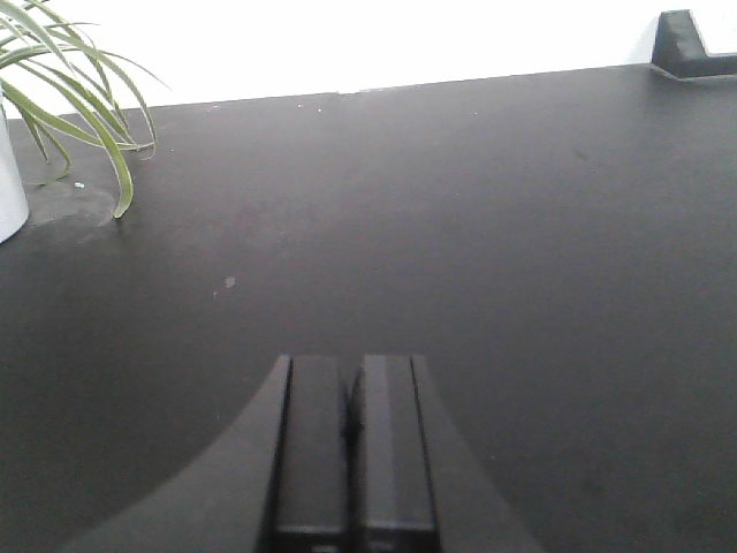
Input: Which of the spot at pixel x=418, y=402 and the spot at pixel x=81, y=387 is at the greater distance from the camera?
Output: the spot at pixel x=81, y=387
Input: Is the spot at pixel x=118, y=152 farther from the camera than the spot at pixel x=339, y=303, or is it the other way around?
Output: The spot at pixel x=118, y=152 is further.
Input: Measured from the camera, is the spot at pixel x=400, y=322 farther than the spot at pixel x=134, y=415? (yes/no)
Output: yes
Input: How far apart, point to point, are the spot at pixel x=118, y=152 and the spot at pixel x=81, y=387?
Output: It's about 29.6 centimeters.
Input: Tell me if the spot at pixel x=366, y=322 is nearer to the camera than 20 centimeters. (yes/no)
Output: no
